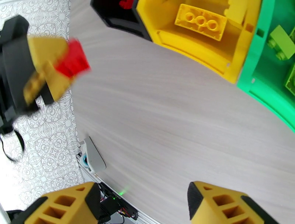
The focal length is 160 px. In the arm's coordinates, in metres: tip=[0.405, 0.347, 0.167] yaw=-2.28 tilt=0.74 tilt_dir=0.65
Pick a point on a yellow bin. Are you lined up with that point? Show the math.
Yellow bin: pixel (206, 55)
Going straight down, the gripper lands at: (221, 121)
Error right in the picture ≈ -0.013 m
Error up in the picture ≈ 0.085 m
Picture right, in the arm's axes = (cos(yaw), sin(yaw)) = (cos(-2.28), sin(-2.28)) = (-0.651, -0.759)
Picture up, in the arm's axes = (-sin(yaw), cos(yaw)) = (0.759, -0.651)
Move = error right * picture right + error up * picture up = -0.013 * (-0.651, -0.759) + 0.085 * (0.759, -0.651) = (0.073, -0.045) m
New position = tip + move = (0.405, 0.347) + (0.073, -0.045) = (0.478, 0.302) m
Distance to move = sqrt(0.073^2 + (-0.045)^2) = 0.086 m
Lined up (within 0.02 m)? 0.086 >= 0.02, so no
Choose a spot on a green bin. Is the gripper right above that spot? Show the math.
Green bin: pixel (265, 84)
Going straight down, the gripper lands at: (221, 121)
Error right in the picture ≈ 0.054 m
Error up in the picture ≈ 0.065 m
Picture right, in the arm's axes = (cos(yaw), sin(yaw)) = (cos(-2.28), sin(-2.28)) = (-0.651, -0.759)
Picture up, in the arm's axes = (-sin(yaw), cos(yaw)) = (0.759, -0.651)
Move = error right * picture right + error up * picture up = 0.054 * (-0.651, -0.759) + 0.065 * (0.759, -0.651) = (0.014, -0.083) m
New position = tip + move = (0.405, 0.347) + (0.014, -0.083) = (0.419, 0.264) m
Distance to move = sqrt(0.014^2 + (-0.083)^2) = 0.084 m
Lined up (within 0.02 m)? 0.084 >= 0.02, so no
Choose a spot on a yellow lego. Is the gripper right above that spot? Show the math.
Yellow lego: pixel (201, 22)
Going straight down, the gripper lands at: (221, 121)
Error right in the picture ≈ -0.026 m
Error up in the picture ≈ 0.130 m
Picture right, in the arm's axes = (cos(yaw), sin(yaw)) = (cos(-2.28), sin(-2.28)) = (-0.651, -0.759)
Picture up, in the arm's axes = (-sin(yaw), cos(yaw)) = (0.759, -0.651)
Move = error right * picture right + error up * picture up = -0.026 * (-0.651, -0.759) + 0.130 * (0.759, -0.651) = (0.116, -0.065) m
New position = tip + move = (0.405, 0.347) + (0.116, -0.065) = (0.521, 0.282) m
Distance to move = sqrt(0.116^2 + (-0.065)^2) = 0.133 m
Lined up (within 0.02 m)? 0.133 >= 0.02, so no
